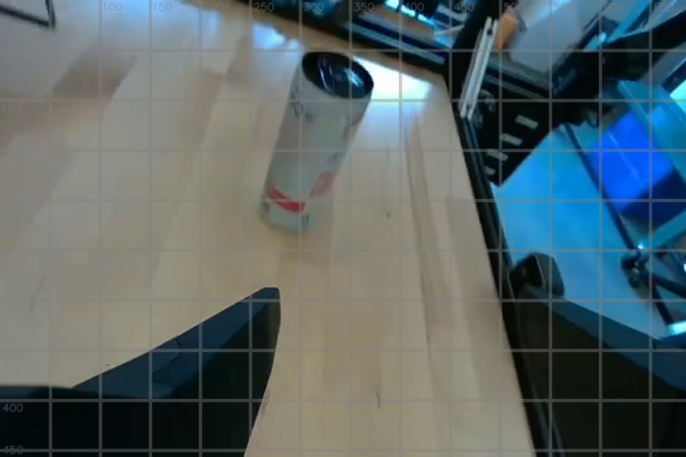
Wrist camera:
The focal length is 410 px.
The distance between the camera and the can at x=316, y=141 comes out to 0.303m.
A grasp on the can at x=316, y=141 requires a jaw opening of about 0.052m.
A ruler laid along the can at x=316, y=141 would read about 0.159m.
